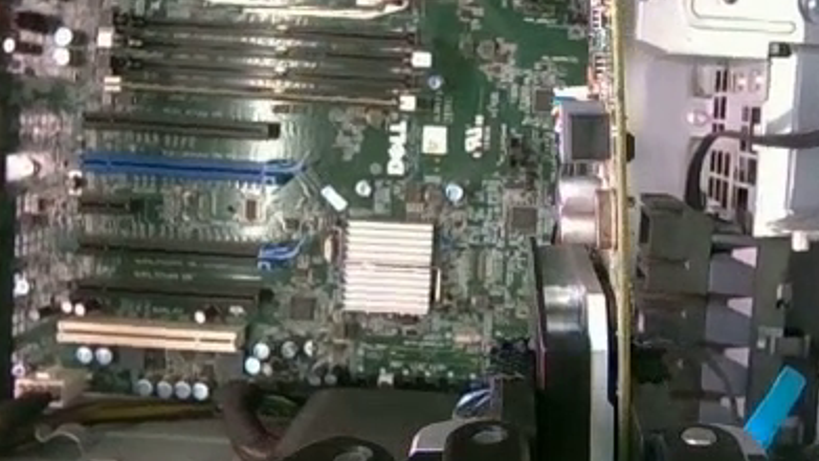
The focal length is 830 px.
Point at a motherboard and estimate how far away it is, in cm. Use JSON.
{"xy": [294, 57], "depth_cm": 40.0}
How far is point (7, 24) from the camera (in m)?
0.395
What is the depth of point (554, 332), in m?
0.134
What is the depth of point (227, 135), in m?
0.400
